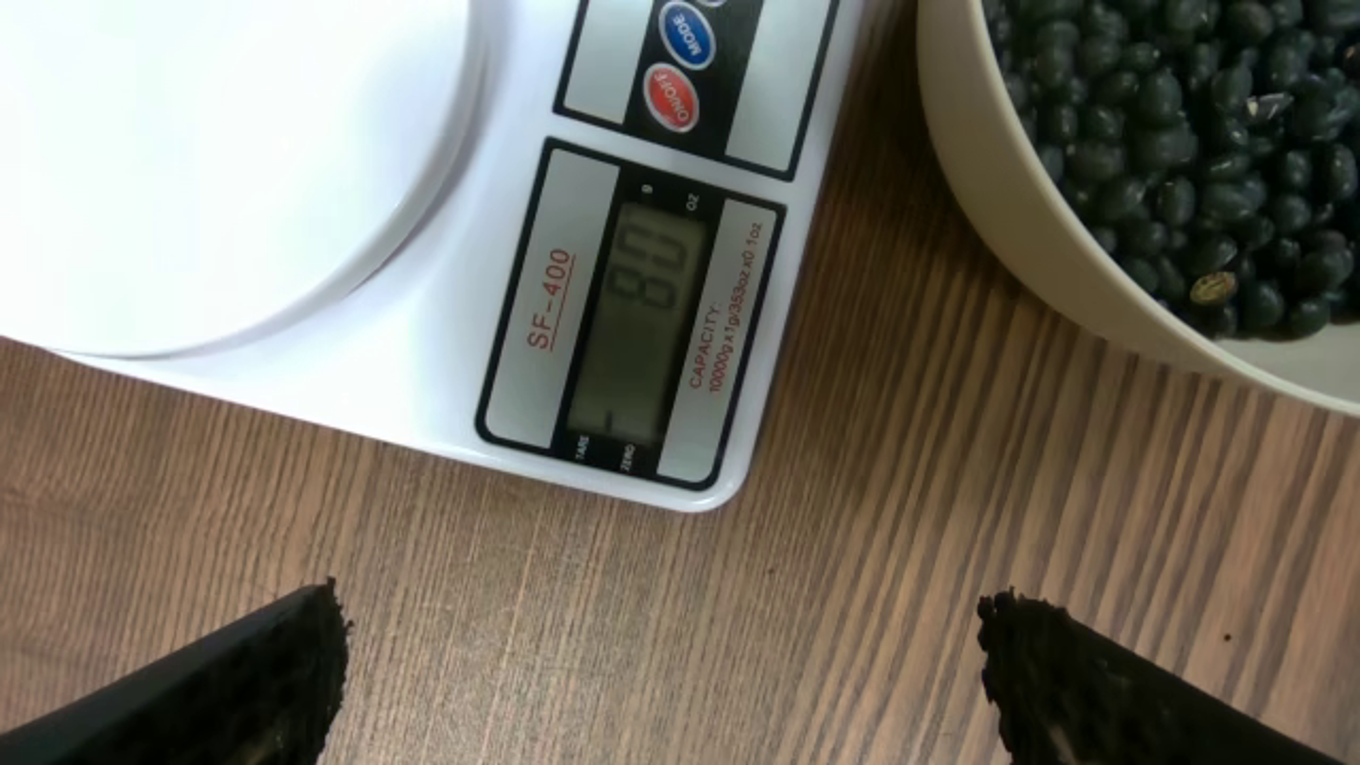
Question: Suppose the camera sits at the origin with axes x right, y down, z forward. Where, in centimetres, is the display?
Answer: (-1.3, 0.0, 15.4)

